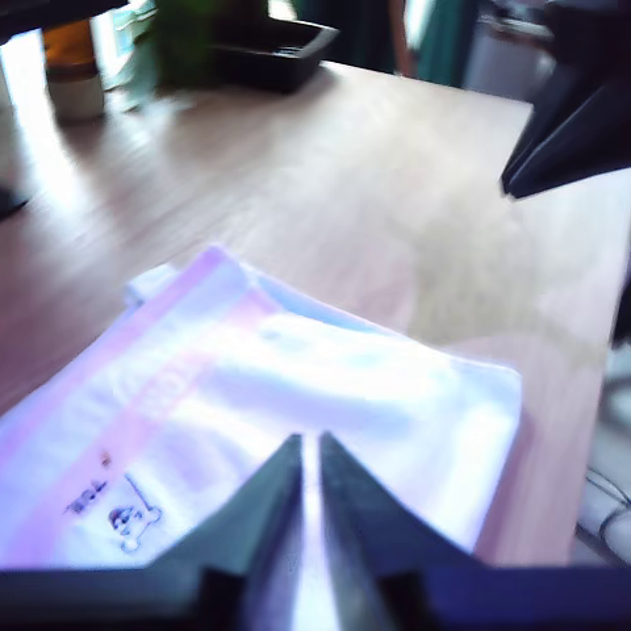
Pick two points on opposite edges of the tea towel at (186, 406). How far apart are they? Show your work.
True size ≈ 29.4 cm
Edge pixels: (2, 415), (521, 391)
Apparent size = sqrt((521 - 2)^2 + (415 - 391)^2) = 520 px
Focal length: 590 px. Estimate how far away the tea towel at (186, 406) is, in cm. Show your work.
Distance = focal length * true size / apparent size = 590 * 29.4 / 520 = 33.4 cm
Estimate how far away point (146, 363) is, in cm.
35.0
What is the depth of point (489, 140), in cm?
61.1
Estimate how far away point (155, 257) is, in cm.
44.4
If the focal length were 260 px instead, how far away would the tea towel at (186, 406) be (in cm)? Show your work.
Distance = focal length * true size / apparent size = 260 * 29.4 / 520 = 14.7 cm
